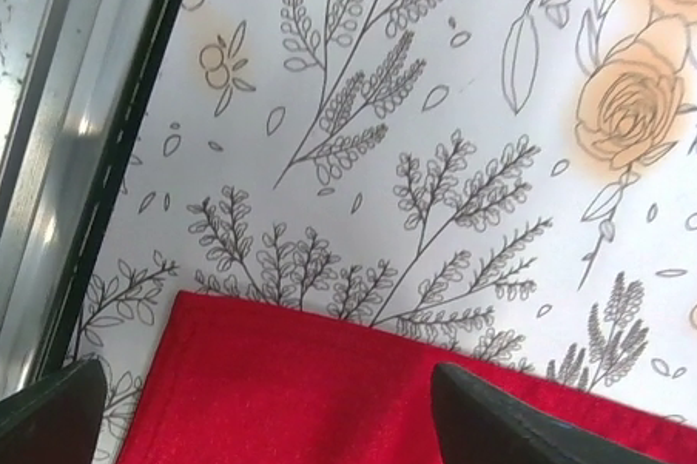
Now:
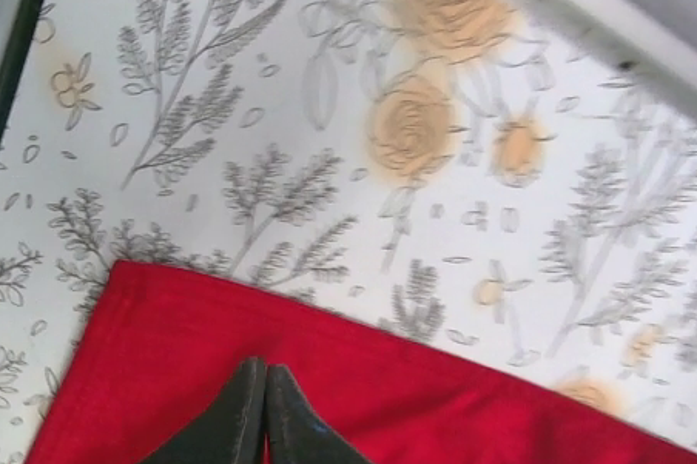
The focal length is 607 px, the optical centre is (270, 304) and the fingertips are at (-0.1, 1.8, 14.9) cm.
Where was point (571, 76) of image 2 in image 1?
out of view
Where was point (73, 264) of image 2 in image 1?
[213, 276]
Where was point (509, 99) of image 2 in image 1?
out of view
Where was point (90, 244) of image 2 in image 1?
[234, 253]
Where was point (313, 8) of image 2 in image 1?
out of view
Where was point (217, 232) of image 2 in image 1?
[384, 239]
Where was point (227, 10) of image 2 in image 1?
out of view
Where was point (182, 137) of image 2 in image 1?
[349, 124]
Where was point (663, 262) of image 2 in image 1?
out of view
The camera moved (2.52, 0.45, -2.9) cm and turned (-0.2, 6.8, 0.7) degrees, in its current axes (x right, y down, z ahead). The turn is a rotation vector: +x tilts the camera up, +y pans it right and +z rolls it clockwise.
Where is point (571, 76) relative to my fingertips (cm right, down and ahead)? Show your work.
Match in image 1: out of view, so can't triangulate
Depth by eye ≈ 18.6 cm
Right of the camera ≈ 9.4 cm
Down from the camera ≈ -7.1 cm
From the fingertips = (right, down, depth) − fingertips = (9.4, -7.1, 18.6) − (-0.1, 1.8, 14.9) = (9.5, -8.9, 3.7) cm
Between the fingers? no
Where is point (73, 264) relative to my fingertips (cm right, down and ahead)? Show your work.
Match in image 1: (213, 276)
Lens distortion: small
Corrected for the turn = (213, 276) rotated by (0.2, -6.8, -0.7) degrees = (139, 274)
Disparity in x = 139 − 73 = 66 px
Pixels from centre = 139 − 270 = -131 px
Depth = (focal length × move right − pixels from centre × move ahead) ÷ disparity = (607 × 2.52 − (-131) × (-2.9)) ÷ 66 = (1529.64 − 379.9) ÷ 66 = 1149.74 ÷ 66 = 17.4 cm
Right of the camera = (x − centre x) × depth ÷ focal length = (73 − 270) × 17.4 ÷ 607 = -5.6 cm
Down from the camera = (y − centre y) × depth ÷ focal length = (264 − 304) × 17.4 ÷ 607 = -1.1 cm
From the fingertips = (right, down, depth) − fingertips = (-5.6, -1.1, 17.4) − (-0.1, 1.8, 14.9) = (-5.5, -2.9, 2.5) cm
Between the fingers? no
